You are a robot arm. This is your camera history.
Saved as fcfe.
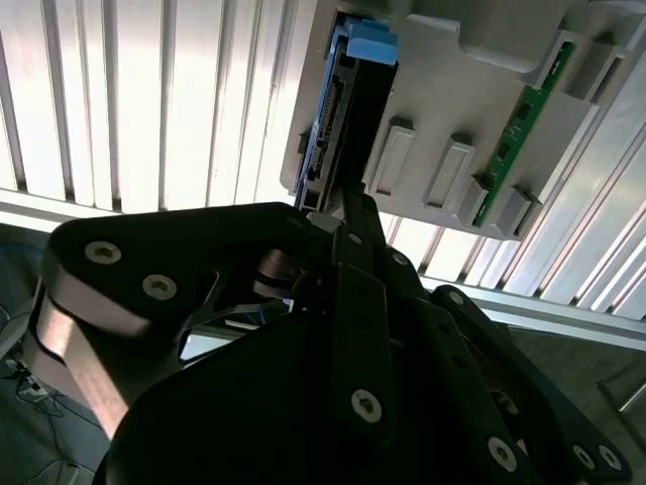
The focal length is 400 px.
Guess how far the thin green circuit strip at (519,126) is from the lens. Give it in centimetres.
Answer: 28 cm
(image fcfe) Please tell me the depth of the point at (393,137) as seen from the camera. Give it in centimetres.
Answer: 29 cm
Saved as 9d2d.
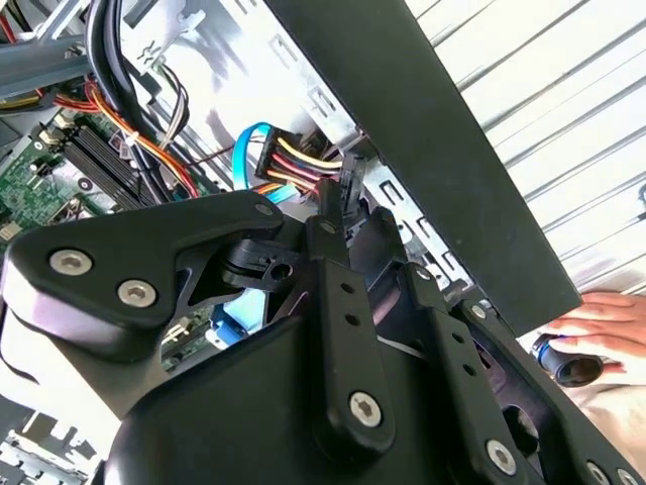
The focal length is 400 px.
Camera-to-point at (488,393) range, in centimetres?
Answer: 8 cm
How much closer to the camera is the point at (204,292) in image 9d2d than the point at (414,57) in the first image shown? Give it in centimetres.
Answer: 17 cm
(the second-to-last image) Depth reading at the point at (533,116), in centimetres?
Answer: 26 cm
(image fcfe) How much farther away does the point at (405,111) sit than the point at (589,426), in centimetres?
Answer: 20 cm
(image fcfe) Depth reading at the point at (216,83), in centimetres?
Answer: 29 cm
